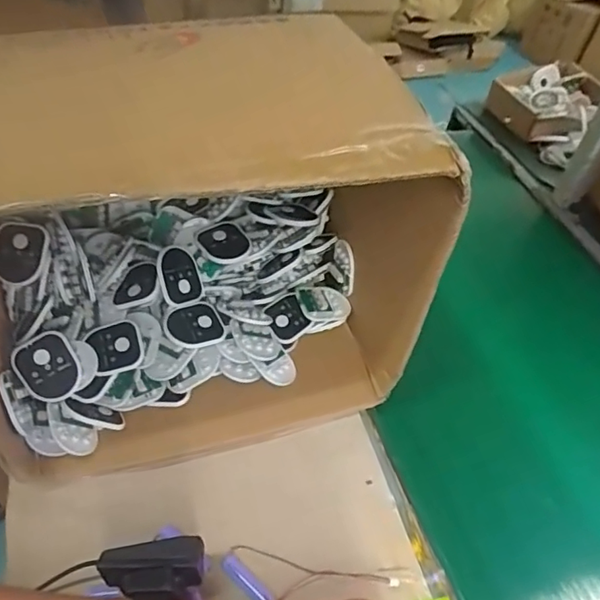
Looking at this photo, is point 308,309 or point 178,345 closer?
point 178,345

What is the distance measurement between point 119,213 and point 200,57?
0.609 feet

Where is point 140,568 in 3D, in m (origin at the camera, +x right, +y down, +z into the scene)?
(-0.110, 0.185, 0.338)

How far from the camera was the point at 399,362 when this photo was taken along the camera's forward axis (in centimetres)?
48.7

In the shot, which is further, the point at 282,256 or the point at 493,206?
the point at 493,206

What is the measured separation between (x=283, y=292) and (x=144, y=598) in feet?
1.108

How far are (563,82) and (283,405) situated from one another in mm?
811

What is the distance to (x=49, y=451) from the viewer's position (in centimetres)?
44.9

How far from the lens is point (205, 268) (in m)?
0.534

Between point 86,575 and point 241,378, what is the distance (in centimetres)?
22.2

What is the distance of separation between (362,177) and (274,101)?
0.991ft

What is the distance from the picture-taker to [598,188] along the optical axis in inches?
31.08

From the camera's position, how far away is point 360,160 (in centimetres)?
32.6

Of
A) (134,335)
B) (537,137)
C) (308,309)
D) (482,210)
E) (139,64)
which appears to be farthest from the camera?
(482,210)

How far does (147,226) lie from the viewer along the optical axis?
1.850ft

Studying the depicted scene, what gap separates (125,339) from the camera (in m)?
0.476

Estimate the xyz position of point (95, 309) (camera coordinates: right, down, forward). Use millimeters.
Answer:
(-201, 10, 501)

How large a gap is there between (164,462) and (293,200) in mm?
299

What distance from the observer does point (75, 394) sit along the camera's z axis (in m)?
0.450

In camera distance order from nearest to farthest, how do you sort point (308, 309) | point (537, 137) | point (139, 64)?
point (139, 64)
point (308, 309)
point (537, 137)

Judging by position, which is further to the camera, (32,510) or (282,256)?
(282,256)

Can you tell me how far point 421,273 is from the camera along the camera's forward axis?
41.5cm

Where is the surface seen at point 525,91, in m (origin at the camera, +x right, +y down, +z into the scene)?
(0.382, -0.353, 0.955)
